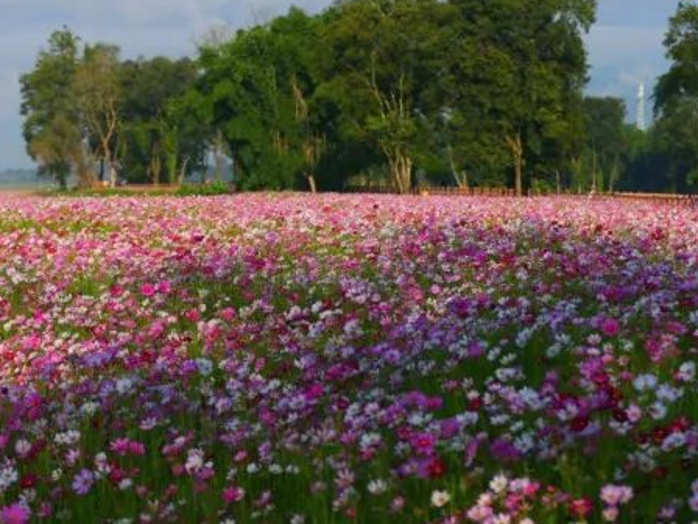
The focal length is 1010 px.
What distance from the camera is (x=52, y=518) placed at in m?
6.26

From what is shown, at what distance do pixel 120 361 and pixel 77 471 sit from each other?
2188mm

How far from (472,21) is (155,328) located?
64.5 m

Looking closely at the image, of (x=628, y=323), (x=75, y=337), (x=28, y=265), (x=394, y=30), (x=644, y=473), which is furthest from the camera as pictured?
(x=394, y=30)

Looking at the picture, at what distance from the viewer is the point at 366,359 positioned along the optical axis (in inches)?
305

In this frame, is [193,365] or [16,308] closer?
[193,365]

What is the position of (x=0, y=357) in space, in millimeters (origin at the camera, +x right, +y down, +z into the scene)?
(-3259, 901, 9301)

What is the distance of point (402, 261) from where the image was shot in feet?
41.0

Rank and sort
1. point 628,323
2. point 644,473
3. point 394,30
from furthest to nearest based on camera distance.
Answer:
point 394,30 > point 628,323 > point 644,473

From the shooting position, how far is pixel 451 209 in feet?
68.1

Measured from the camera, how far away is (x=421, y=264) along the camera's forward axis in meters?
12.2

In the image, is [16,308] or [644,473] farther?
[16,308]

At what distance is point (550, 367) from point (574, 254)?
4.84 m

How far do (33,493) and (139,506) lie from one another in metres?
0.65

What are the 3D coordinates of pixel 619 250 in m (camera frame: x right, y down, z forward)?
(3.17, -0.14, 12.24)

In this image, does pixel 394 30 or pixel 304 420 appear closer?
pixel 304 420

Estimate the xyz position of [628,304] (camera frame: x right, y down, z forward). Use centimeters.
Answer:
(236, 36, 883)

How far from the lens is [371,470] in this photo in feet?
18.9

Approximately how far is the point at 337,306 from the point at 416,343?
2.07 m

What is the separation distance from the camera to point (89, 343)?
9.54 m

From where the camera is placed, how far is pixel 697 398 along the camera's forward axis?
5848 millimetres

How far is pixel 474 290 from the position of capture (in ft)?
33.1

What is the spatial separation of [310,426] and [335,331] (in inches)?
107
